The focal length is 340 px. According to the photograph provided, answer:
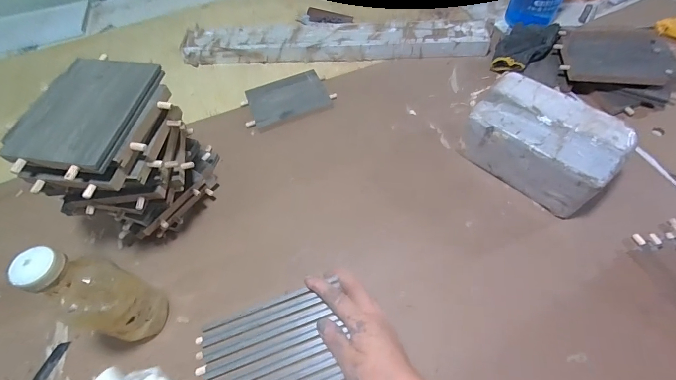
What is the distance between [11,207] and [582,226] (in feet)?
3.10

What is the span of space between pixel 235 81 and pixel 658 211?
2.628ft

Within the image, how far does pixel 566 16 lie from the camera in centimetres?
81.6

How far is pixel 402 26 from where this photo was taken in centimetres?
73.1

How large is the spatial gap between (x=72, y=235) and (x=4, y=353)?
0.18 metres

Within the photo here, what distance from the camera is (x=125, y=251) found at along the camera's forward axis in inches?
21.43

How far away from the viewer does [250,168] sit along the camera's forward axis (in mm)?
607

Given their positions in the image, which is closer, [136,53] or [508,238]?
[508,238]

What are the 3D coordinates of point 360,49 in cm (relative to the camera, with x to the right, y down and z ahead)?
(4.8, -30.2, 72.4)

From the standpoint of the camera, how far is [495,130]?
497mm

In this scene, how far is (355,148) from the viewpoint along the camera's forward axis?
0.61 metres

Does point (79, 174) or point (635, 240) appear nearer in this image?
point (79, 174)

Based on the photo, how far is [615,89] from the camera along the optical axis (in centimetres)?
63.2

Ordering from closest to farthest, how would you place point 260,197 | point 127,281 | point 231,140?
1. point 127,281
2. point 260,197
3. point 231,140

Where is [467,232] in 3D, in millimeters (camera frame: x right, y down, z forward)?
(195, 65, 507)

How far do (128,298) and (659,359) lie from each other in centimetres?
64.4

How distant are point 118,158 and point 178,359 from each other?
0.28 meters

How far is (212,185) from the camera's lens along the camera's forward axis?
0.57 meters

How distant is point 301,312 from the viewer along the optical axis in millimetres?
359

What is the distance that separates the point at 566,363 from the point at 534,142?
287 millimetres

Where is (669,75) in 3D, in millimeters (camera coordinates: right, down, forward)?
(596, -205, 603)

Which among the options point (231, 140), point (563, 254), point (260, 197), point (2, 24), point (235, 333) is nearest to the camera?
point (235, 333)

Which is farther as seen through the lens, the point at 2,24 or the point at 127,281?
the point at 2,24
